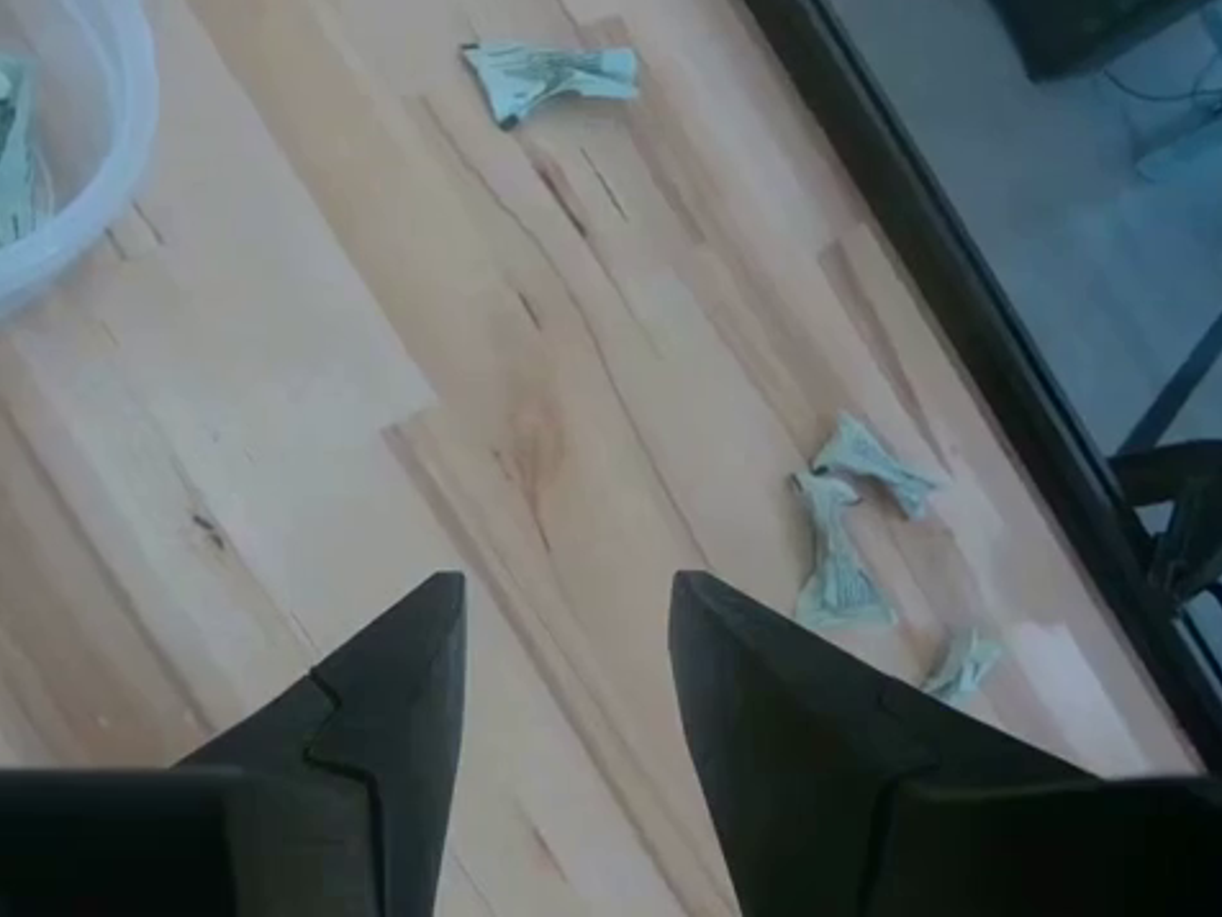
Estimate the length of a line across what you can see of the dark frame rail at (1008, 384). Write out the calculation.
Real size ≈ 2.9 cm
Edge pixels: (983, 400), (1043, 364)
Size in pixels = sqrt((1043 - 983)^2 + (400 - 364)^2) = 70 px
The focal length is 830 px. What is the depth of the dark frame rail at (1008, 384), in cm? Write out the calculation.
Depth = focal length * real size / size in pixels = 830 * 2.9 / 70 = 34.4 cm
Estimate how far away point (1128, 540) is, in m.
0.345
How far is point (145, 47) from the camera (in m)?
0.169
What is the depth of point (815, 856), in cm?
6.9
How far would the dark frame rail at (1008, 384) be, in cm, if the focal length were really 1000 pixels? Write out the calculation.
Depth = focal length * real size / size in pixels = 1000 * 2.9 / 70 = 41.4 cm
